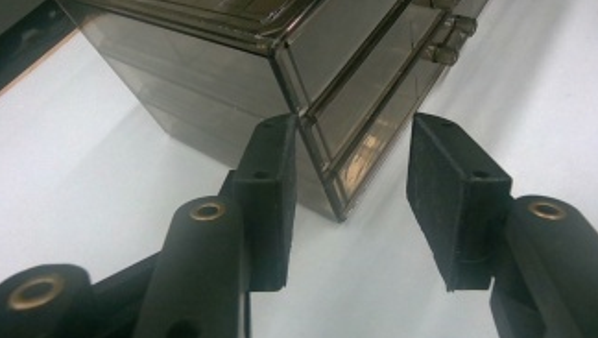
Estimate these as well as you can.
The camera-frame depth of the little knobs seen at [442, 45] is 20.5 cm.
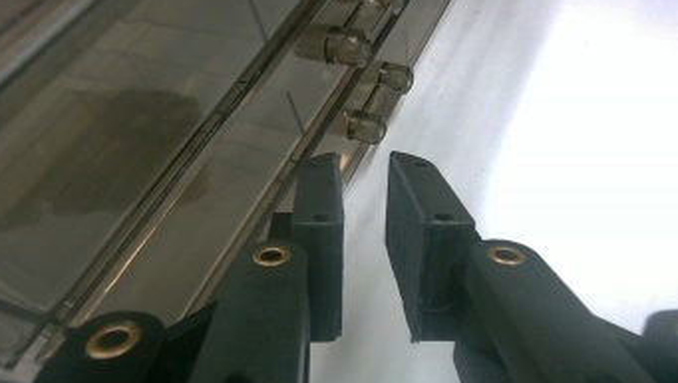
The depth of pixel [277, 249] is 7.0 cm.
